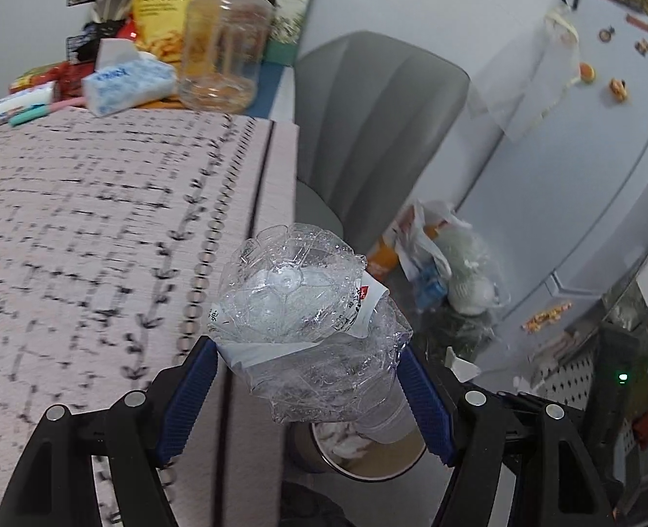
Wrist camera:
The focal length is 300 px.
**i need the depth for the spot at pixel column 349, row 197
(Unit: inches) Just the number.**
27.8

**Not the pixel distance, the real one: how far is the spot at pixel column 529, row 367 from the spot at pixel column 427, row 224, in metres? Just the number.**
0.958

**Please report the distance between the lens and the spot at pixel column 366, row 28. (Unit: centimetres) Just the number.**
62.3

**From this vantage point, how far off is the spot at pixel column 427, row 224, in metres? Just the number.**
1.009

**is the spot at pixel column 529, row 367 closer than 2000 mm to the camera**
Yes.

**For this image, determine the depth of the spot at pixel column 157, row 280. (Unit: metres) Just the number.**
0.184

